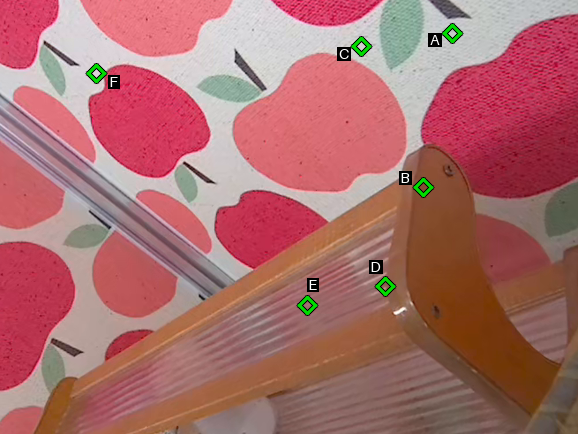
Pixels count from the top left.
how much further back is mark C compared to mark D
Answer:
approx. 198 millimetres
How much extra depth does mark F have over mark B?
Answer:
approx. 325 millimetres
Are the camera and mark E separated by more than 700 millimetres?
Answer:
nope
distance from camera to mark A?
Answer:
approx. 471 millimetres
